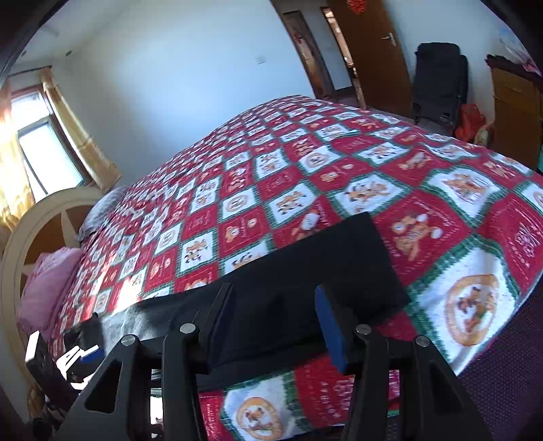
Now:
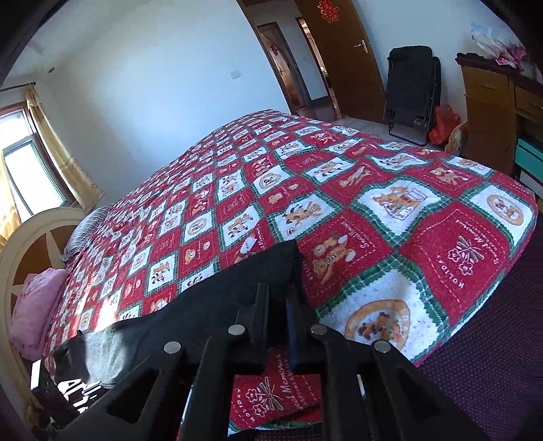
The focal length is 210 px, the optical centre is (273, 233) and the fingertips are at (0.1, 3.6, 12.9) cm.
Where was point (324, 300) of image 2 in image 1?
[417, 276]
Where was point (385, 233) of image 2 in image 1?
[461, 214]
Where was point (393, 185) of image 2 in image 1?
[454, 172]
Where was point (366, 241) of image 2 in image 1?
[448, 219]
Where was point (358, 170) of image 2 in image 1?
[416, 155]
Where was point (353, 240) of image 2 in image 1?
[435, 218]
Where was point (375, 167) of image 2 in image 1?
[432, 154]
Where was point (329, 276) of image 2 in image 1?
[416, 253]
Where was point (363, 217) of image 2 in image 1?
[439, 197]
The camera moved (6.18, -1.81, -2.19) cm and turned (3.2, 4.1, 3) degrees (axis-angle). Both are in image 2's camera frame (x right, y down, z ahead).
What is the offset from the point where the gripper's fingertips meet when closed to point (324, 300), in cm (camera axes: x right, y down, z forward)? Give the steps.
Match in image 1: (417, 276)
Lens distortion: too large to triangulate
Depth ≈ 15.7 cm
Right of the camera ≈ 4.1 cm
Down from the camera ≈ 5.3 cm
From the fingertips = (right, down, depth) − fingertips = (4.1, 5.3, 15.7) − (0.1, 3.6, 12.9) = (4.0, 1.7, 2.8) cm
Would the fingertips close on that exact spot? no
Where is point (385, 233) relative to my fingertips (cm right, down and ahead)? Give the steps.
Match in image 1: (461, 214)
Lens distortion: too large to triangulate
Depth ≈ 16.7 cm
Right of the camera ≈ 9.9 cm
Down from the camera ≈ 0.0 cm
From the fingertips = (right, down, depth) − fingertips = (9.9, 0.0, 16.7) − (0.1, 3.6, 12.9) = (9.8, -3.6, 3.8) cm
Would the fingertips close on that exact spot? no
